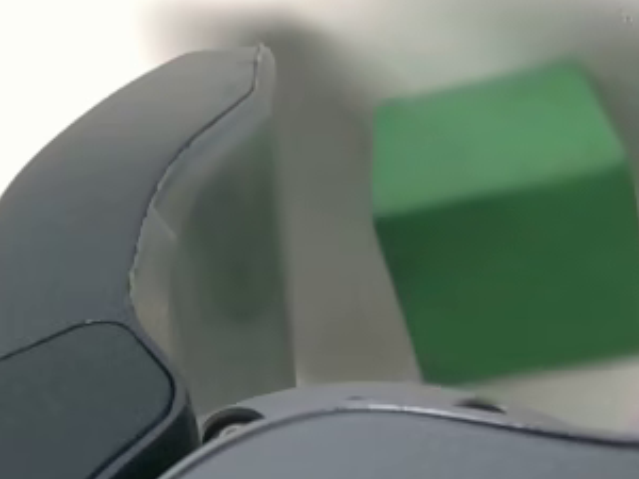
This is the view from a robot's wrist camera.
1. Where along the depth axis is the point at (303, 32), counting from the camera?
15.6 cm
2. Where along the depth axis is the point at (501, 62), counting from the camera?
15.6 cm
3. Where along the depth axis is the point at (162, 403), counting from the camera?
7.0 cm
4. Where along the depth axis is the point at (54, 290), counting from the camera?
8.0 cm
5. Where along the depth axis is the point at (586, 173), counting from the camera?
12.4 cm
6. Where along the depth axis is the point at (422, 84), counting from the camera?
16.0 cm
